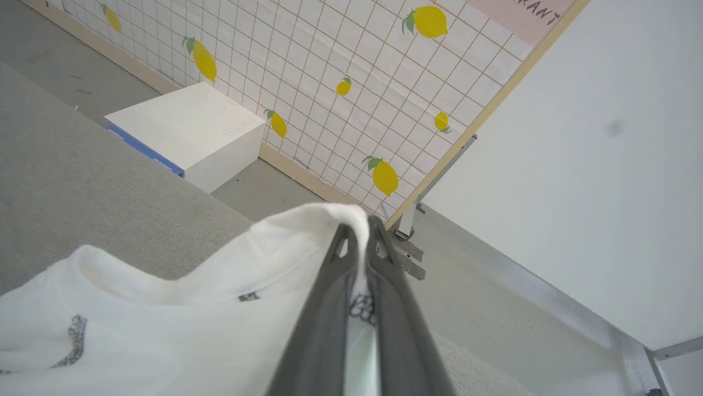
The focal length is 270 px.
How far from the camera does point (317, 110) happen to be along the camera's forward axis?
2.257ft

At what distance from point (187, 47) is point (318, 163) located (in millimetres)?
474

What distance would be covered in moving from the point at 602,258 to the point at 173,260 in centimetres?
111.6

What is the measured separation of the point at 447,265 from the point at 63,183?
96.5cm

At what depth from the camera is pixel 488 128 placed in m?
0.726

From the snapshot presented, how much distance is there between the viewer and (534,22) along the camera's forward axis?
44.5cm

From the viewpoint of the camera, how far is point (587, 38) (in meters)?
0.546

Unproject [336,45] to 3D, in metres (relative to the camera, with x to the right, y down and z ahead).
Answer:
(-0.031, -0.329, 0.582)

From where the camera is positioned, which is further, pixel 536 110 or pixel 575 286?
pixel 575 286

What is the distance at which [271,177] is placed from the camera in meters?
0.845

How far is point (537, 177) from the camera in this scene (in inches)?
29.58

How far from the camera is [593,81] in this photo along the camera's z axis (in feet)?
1.917

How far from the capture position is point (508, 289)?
3.248 ft

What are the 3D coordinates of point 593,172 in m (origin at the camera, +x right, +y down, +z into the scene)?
(0.641, -0.064, 0.691)

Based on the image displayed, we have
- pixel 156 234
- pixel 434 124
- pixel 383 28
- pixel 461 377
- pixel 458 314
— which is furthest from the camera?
pixel 458 314

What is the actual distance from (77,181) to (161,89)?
2.526ft

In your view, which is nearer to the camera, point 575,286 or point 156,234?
point 156,234

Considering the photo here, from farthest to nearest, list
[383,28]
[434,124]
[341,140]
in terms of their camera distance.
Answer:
[341,140], [434,124], [383,28]

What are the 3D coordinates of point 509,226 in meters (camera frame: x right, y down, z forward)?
(0.518, 0.096, 0.872)

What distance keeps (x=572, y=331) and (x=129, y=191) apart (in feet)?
4.444

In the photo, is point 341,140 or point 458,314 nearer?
point 341,140

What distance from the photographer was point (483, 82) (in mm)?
522

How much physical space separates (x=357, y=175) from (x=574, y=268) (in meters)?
0.789
